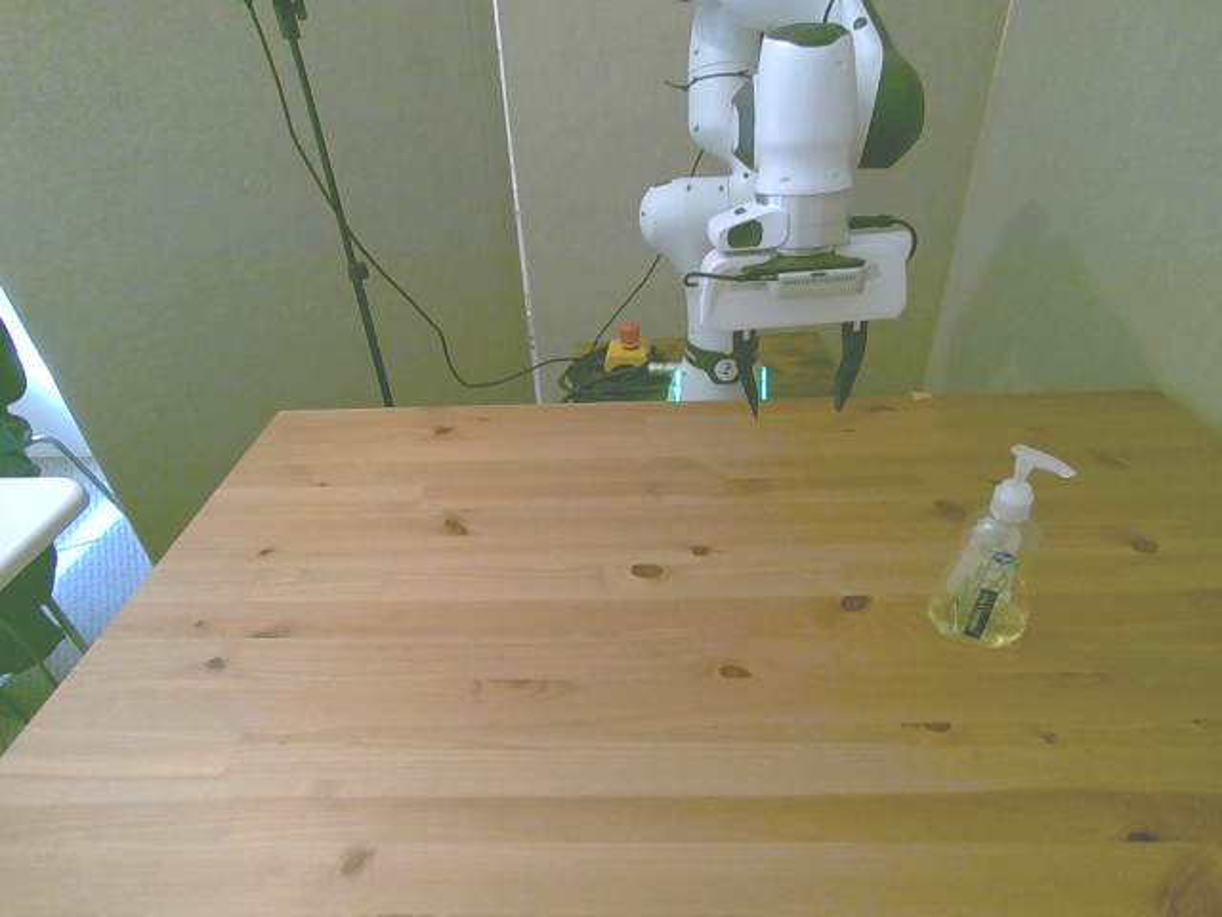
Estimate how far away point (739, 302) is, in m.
0.718
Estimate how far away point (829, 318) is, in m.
0.725
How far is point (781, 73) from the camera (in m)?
0.619
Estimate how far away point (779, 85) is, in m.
0.623
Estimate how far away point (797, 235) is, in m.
0.667
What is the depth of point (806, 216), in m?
0.657
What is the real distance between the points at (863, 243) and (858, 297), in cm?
4.9
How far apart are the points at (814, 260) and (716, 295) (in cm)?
9.2
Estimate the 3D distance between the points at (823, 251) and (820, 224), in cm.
3.3
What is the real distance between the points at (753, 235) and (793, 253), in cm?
4.2
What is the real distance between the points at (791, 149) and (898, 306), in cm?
18.6
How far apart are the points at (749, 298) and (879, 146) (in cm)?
18.8
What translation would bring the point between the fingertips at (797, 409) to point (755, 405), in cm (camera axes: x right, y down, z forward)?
-4.6, -0.3, -1.4
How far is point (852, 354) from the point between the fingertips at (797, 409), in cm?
8.0
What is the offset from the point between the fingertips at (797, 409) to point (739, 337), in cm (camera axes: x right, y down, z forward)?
-6.8, -6.8, -4.7
